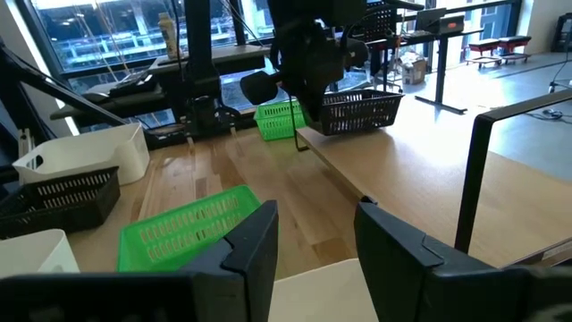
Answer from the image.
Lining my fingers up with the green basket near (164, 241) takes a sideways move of 16.2 cm to the left.
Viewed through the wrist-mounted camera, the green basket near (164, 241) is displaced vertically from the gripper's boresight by 15.2 cm down.
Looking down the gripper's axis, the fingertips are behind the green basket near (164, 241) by 19.0 cm.
